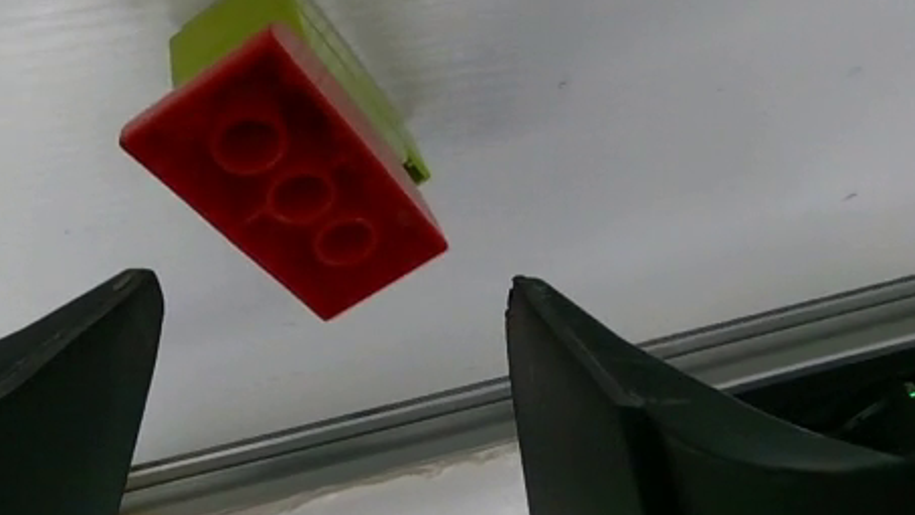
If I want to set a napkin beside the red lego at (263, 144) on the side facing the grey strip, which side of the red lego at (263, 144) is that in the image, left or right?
Right
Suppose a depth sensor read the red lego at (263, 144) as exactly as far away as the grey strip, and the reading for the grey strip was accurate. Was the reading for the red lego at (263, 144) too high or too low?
Too high
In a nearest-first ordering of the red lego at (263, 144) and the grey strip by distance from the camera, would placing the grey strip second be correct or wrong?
Correct
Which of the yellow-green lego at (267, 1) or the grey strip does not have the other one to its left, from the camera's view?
The yellow-green lego
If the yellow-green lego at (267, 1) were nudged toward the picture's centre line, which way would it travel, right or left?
Right
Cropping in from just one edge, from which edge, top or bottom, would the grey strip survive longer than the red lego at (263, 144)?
Top
